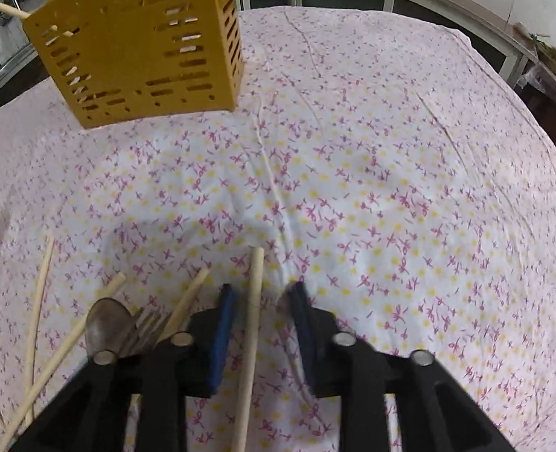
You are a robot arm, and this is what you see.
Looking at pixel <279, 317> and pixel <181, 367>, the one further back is pixel <279, 317>.
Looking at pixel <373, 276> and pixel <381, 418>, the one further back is pixel <373, 276>.
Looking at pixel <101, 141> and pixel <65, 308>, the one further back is pixel <101, 141>.
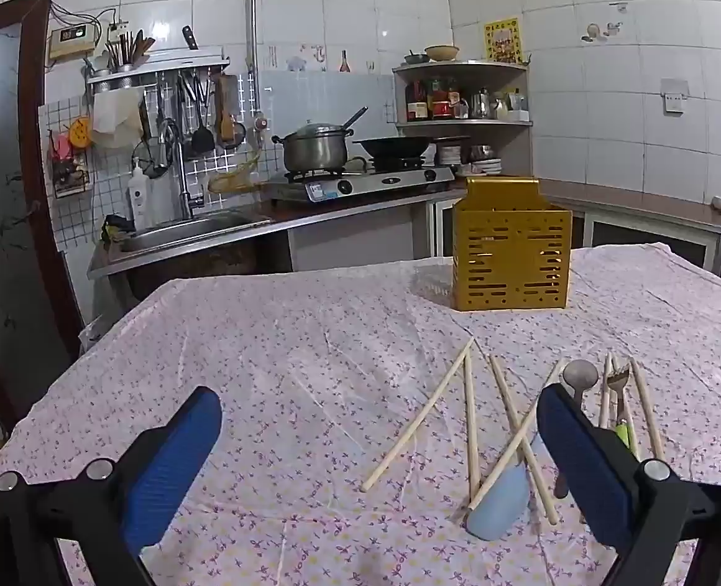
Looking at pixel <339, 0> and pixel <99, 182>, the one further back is pixel <339, 0>.
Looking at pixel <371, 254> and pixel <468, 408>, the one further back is pixel <371, 254>.
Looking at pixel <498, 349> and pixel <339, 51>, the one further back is pixel <339, 51>.
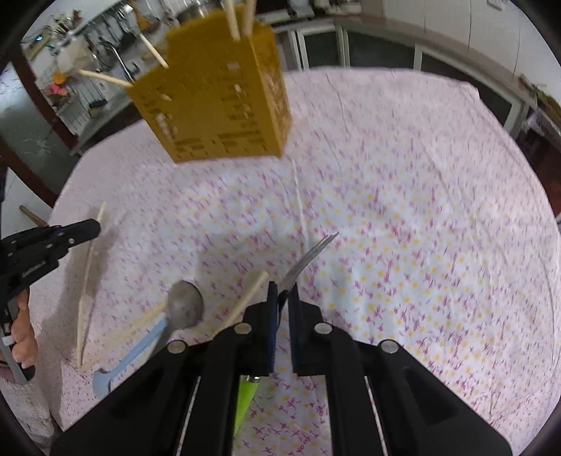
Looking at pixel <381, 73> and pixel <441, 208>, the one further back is pixel <381, 73>.
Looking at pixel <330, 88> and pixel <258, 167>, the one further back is pixel <330, 88>.
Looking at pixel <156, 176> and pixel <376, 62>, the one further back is pixel <376, 62>.
